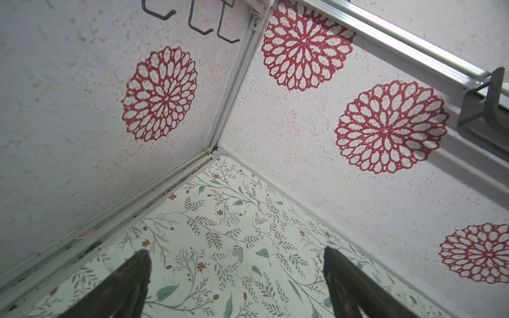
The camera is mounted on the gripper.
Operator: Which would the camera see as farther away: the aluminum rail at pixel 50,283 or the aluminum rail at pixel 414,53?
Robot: aluminum rail at pixel 414,53
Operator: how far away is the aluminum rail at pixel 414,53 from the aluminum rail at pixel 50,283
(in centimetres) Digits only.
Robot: 65.8
